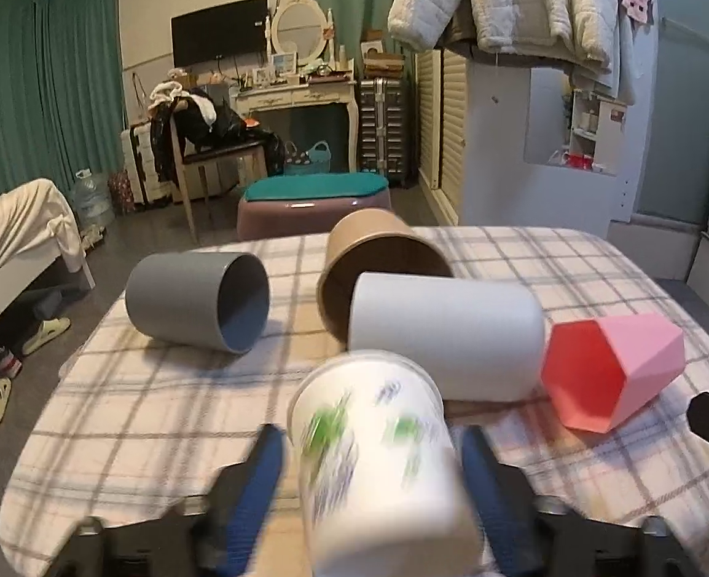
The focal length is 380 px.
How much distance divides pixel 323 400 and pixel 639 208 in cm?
164.5

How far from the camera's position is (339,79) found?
79.90 inches

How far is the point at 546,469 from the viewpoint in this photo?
0.166 meters

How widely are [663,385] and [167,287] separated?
0.336 metres

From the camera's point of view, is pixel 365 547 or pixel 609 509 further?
pixel 609 509

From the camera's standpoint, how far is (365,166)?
2.320m

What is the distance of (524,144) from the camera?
3.609ft

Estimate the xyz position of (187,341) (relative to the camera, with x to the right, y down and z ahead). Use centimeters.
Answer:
(-12.2, 3.6, 25.5)

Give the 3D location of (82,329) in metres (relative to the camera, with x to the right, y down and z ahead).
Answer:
(-1.097, 0.125, 1.232)

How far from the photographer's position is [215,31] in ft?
7.004

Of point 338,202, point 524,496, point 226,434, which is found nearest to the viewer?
point 524,496

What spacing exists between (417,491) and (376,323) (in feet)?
0.356

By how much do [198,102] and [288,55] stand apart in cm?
101.8

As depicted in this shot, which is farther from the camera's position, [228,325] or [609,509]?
[228,325]

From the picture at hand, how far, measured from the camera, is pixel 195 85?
228.1cm

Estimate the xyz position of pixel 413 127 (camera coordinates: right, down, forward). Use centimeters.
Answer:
(36.1, -103.6, 225.0)

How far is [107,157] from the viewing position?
8.769ft

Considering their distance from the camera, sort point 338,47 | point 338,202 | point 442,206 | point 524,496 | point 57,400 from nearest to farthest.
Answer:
point 524,496 → point 57,400 → point 338,202 → point 442,206 → point 338,47

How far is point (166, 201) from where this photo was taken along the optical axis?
2.499 metres

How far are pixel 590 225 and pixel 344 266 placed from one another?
136.1 cm

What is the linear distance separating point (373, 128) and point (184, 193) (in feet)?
3.829

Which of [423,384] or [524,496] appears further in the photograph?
[423,384]

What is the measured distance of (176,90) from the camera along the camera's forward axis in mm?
1534
